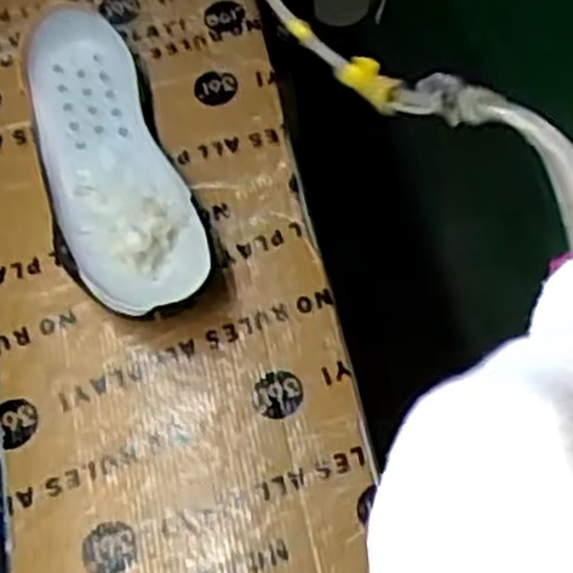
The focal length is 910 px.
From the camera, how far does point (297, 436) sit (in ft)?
1.979

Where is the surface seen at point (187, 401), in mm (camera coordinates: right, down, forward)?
(-64, 76, 619)

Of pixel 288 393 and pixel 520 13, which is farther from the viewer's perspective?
pixel 520 13

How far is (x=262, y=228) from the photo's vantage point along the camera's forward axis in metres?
0.661

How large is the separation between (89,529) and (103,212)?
0.212 metres

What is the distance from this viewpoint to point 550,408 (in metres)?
0.198

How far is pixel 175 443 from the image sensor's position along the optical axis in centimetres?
60.8

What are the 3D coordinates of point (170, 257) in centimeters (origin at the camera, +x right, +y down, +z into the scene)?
(-7.8, -2.0, 63.2)

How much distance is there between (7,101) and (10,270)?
0.138m

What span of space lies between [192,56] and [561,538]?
0.592 meters

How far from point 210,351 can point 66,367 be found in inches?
3.74

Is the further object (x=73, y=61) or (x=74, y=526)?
(x=73, y=61)

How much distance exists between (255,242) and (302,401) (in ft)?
0.395

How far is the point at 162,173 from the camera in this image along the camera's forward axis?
65.5 centimetres

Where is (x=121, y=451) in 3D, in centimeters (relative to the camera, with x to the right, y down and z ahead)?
(-10.4, 10.5, 60.8)

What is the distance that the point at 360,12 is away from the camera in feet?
2.875

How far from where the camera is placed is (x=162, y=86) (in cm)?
70.7

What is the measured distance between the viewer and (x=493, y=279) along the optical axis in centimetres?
110.9

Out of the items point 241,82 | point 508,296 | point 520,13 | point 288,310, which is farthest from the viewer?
point 520,13

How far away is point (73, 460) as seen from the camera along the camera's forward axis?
607mm

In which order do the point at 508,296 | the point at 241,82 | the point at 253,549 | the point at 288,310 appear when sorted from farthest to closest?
the point at 508,296 → the point at 241,82 → the point at 288,310 → the point at 253,549

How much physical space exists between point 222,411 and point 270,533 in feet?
0.282

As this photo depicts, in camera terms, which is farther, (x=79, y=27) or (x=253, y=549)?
(x=79, y=27)
